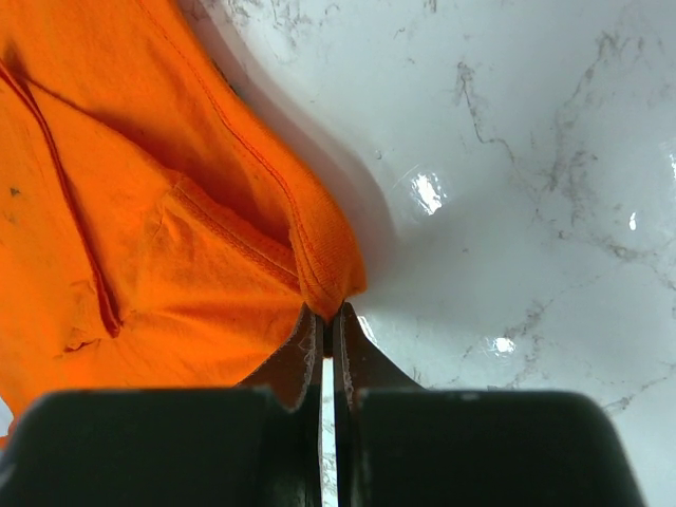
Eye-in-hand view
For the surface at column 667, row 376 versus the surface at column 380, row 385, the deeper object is the surface at column 667, row 376.
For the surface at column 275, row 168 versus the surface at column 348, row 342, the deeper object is the surface at column 275, row 168.
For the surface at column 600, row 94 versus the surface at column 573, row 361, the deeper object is the surface at column 573, row 361.
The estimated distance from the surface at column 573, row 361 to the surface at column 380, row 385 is 7.5 cm.
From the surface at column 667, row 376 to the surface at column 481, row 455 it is 11.1 cm.
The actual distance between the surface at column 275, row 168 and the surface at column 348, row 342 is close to 6.9 cm.
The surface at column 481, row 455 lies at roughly 3.1 cm from the camera.
